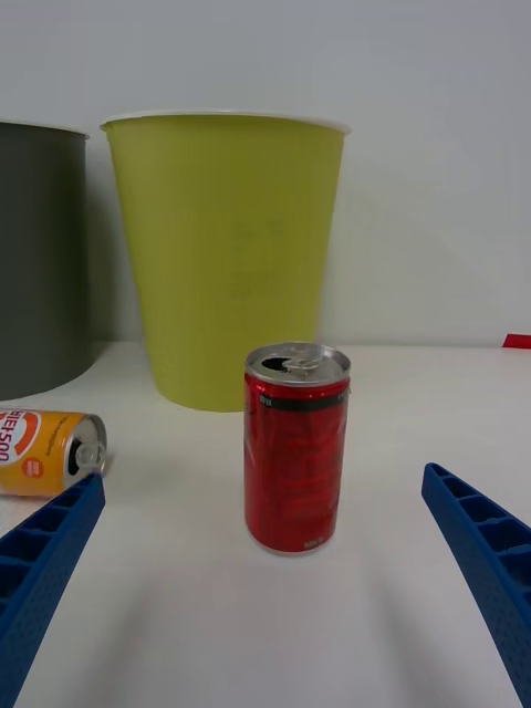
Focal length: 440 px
- the red can camera distance (meters): 0.203
- the red can real-world length (meters): 0.113
- the red can aperture needed (meters): 0.051
